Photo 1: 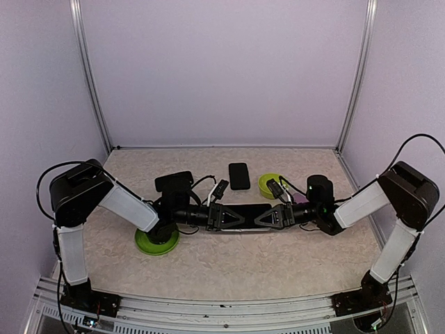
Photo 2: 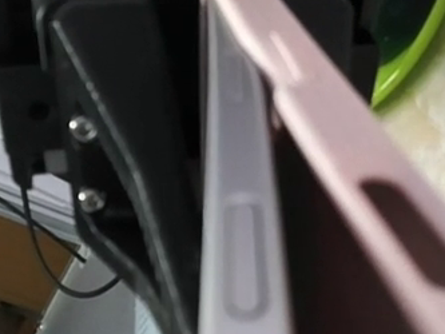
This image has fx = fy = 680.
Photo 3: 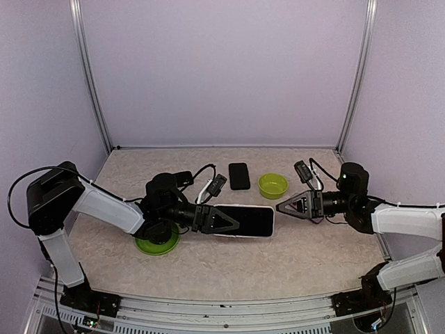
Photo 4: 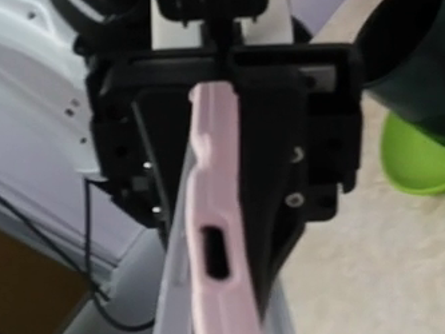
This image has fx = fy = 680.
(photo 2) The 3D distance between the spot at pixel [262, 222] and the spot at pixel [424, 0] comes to 281 millimetres.
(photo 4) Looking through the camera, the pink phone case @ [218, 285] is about 131 millimetres away.
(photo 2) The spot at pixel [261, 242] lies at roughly 70 millimetres from the camera.
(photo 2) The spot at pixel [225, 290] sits 65 millimetres from the camera.
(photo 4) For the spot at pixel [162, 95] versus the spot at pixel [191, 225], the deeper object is the spot at pixel [162, 95].
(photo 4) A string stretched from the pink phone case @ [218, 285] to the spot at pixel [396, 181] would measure 346 millimetres.
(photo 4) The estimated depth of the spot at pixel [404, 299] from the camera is 411 millimetres.
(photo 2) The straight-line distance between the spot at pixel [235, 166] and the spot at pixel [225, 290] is 20 millimetres.
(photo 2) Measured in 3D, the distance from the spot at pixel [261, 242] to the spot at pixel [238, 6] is 58 millimetres.
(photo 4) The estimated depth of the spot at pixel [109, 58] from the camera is 248 millimetres.
